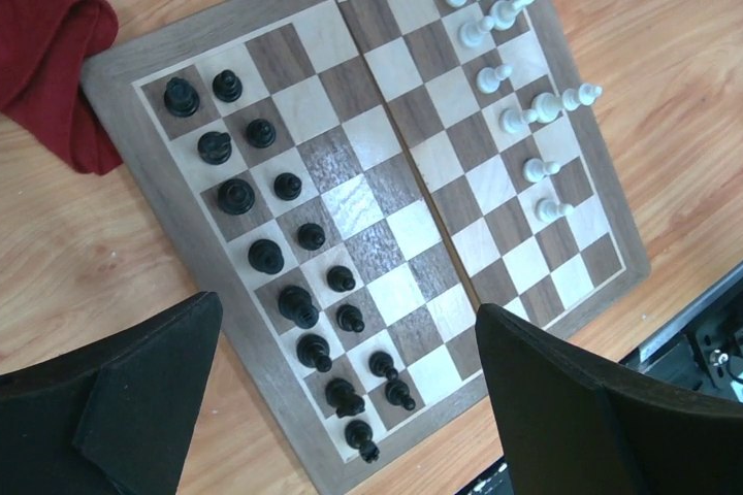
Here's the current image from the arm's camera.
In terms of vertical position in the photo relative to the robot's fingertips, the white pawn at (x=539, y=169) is further up.
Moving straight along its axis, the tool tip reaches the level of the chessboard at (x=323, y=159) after 5 inches.
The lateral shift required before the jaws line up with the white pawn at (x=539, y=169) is 5 inches to the right.
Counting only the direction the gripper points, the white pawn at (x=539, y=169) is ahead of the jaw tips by 6 inches.
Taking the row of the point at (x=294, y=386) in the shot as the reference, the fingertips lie above it.
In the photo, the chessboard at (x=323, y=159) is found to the left of the gripper.
